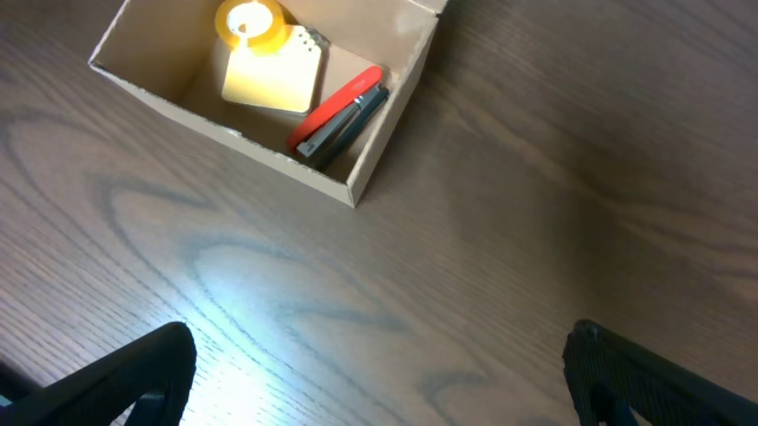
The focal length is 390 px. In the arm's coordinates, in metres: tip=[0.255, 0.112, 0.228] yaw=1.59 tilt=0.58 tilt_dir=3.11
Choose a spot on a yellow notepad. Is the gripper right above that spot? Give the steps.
Yellow notepad: at (269, 81)
Going straight down, the gripper lands at: (367, 294)
Gap right in the picture: about -0.087 m
Gap up in the picture: about 0.185 m
Picture right, in the arm's axes = (cos(yaw), sin(yaw)) = (cos(1.59), sin(1.59)) = (-0.019, 1.000)
Picture up, in the arm's axes = (-sin(yaw), cos(yaw)) = (-1.000, -0.019)
Move = gap right * picture right + gap up * picture up = -0.087 * (-0.019, 1.000) + 0.185 * (-1.000, -0.019) = (-0.183, -0.091) m
Target = tip + move = (0.255, 0.112) + (-0.183, -0.091) = (0.072, 0.021) m
Length of the move = sqrt((-0.183)^2 + (-0.091)^2) = 0.204 m
Lined up (within 0.02 m)? 0.204 >= 0.02, so no
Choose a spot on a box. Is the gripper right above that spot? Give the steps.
Box: at (156, 53)
Going straight down, the gripper lands at: (367, 294)
Gap right in the picture: about -0.163 m
Gap up in the picture: about 0.184 m
Picture right, in the arm's axes = (cos(yaw), sin(yaw)) = (cos(1.59), sin(1.59)) = (-0.019, 1.000)
Picture up, in the arm's axes = (-sin(yaw), cos(yaw)) = (-1.000, -0.019)
Move = gap right * picture right + gap up * picture up = -0.163 * (-0.019, 1.000) + 0.184 * (-1.000, -0.019) = (-0.181, -0.166) m
Target = tip + move = (0.255, 0.112) + (-0.181, -0.166) = (0.074, -0.054) m
Length of the move = sqrt((-0.181)^2 + (-0.166)^2) = 0.246 m
Lined up (within 0.02 m)? 0.246 >= 0.02, so no
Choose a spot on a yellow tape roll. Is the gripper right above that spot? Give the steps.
Yellow tape roll: at (251, 25)
Going straight down, the gripper lands at: (367, 294)
Gap right in the picture: about -0.103 m
Gap up in the picture: about 0.230 m
Picture right, in the arm's axes = (cos(yaw), sin(yaw)) = (cos(1.59), sin(1.59)) = (-0.019, 1.000)
Picture up, in the arm's axes = (-sin(yaw), cos(yaw)) = (-1.000, -0.019)
Move = gap right * picture right + gap up * picture up = -0.103 * (-0.019, 1.000) + 0.230 * (-1.000, -0.019) = (-0.228, -0.107) m
Target = tip + move = (0.255, 0.112) + (-0.228, -0.107) = (0.027, 0.005) m
Length of the move = sqrt((-0.228)^2 + (-0.107)^2) = 0.252 m
Lined up (within 0.02 m)? 0.252 >= 0.02, so no
